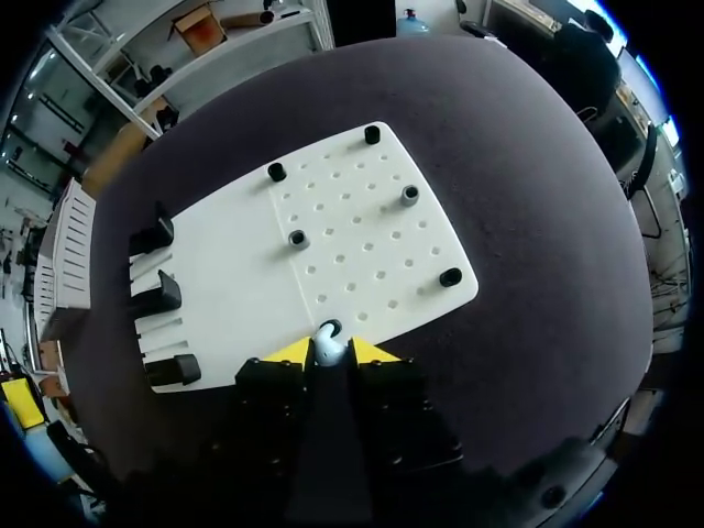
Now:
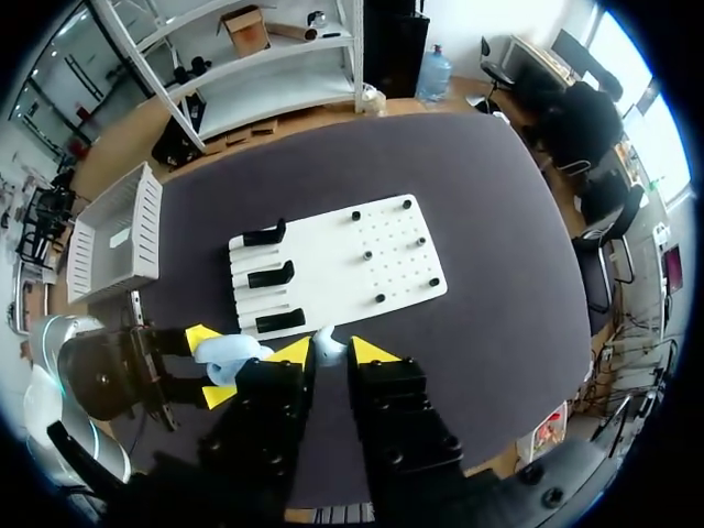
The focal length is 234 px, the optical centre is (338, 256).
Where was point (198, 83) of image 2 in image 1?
[160, 91]
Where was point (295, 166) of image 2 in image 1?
[207, 131]
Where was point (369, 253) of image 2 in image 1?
[298, 235]
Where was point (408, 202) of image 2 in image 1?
[374, 131]
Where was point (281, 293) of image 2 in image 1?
[177, 322]
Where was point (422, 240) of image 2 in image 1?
[413, 192]
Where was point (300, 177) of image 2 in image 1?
[211, 142]
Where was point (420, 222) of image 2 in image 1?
[404, 162]
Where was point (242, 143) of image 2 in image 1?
hidden
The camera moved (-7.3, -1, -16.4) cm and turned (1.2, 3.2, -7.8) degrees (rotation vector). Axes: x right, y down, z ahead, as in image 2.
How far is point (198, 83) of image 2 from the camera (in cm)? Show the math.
In image 1: (160, 91)
Lens distortion: too large to triangulate
Depth ~ 83.1 cm
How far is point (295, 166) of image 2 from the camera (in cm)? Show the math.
In image 1: (207, 131)
Lens distortion: too large to triangulate
Depth ~ 37.5 cm
